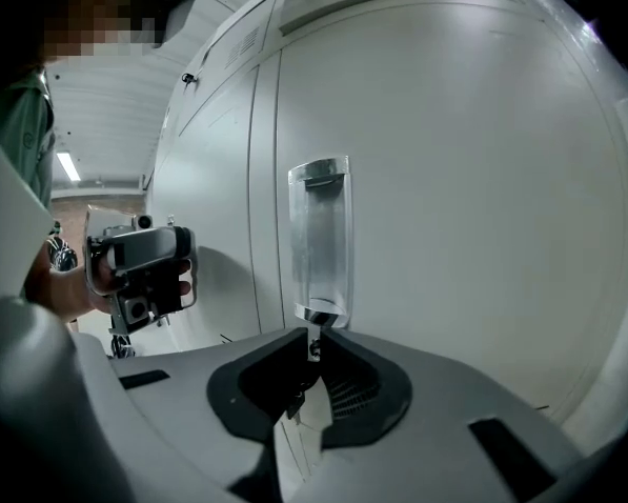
What's the distance to the upright chrome handle from the camera position (centimetres)? Use a full sentence. -> From the lens, the upright chrome handle is about 8.9cm away.
